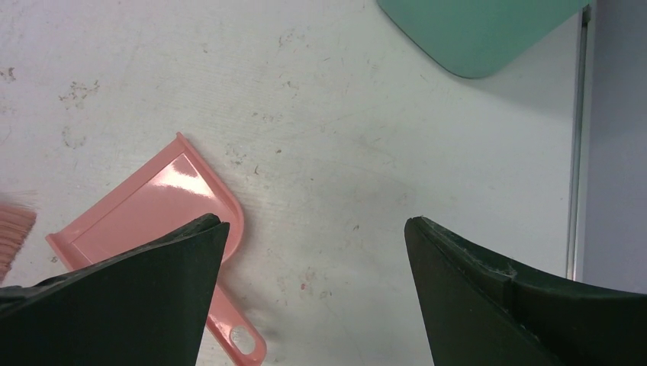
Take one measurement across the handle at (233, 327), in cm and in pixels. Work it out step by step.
True size ≈ 2.6 cm
Edges: (218, 340), (246, 318)
Size in pixels = √((246 - 218)² + (340 - 318)²) = 36 px
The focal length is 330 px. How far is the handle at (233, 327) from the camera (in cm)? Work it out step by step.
Depth = focal length · true size / size in pixels = 330 · 2.6 / 36 = 23.8 cm
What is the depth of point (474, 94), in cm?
36.4
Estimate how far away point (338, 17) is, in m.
0.367
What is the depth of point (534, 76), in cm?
37.7
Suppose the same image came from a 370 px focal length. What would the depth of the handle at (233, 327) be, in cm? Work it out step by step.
Depth = focal length · true size / size in pixels = 370 · 2.6 / 36 = 26.7 cm
